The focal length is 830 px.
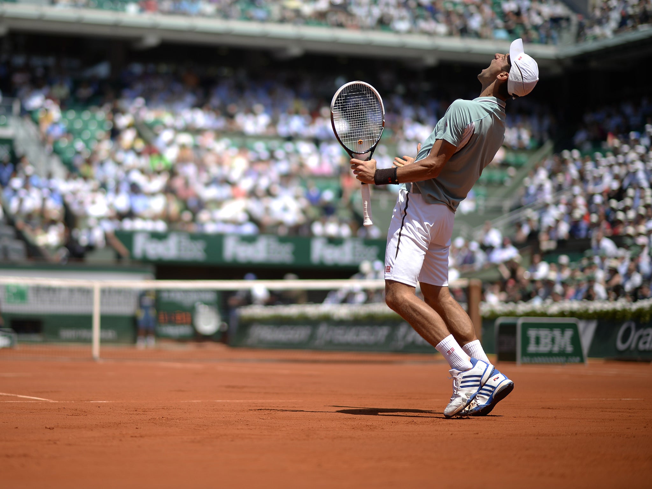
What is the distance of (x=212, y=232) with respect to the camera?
23.6 meters

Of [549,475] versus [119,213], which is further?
[119,213]

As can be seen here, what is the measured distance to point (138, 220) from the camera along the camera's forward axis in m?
23.4

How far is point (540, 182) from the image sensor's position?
2708cm

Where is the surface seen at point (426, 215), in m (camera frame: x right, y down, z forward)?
(0.66, -0.19, 5.47)

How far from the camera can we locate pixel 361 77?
109ft

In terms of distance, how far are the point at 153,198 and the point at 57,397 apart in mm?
17793

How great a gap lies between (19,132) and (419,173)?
22640 millimetres

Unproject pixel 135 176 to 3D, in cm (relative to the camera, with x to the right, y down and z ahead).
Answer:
(-564, -202, 2445)

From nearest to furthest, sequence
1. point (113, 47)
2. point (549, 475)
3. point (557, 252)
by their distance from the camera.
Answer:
point (549, 475), point (557, 252), point (113, 47)

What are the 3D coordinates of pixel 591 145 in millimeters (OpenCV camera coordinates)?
(9154, -3417, 28531)

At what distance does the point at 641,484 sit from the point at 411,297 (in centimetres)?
241

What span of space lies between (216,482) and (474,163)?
3218mm

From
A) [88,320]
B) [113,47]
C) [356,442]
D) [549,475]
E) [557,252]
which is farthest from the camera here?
[113,47]

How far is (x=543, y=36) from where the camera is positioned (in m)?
31.3

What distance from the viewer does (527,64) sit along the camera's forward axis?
18.0 ft

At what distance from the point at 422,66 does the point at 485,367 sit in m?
28.1

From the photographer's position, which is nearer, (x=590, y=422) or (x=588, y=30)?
(x=590, y=422)

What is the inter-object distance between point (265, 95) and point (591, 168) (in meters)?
11.9

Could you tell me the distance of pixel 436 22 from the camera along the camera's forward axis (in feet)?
102

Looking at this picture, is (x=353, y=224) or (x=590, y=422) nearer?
(x=590, y=422)

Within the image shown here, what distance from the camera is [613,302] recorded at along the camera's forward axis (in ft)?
50.3

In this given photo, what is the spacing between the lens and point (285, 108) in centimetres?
2983
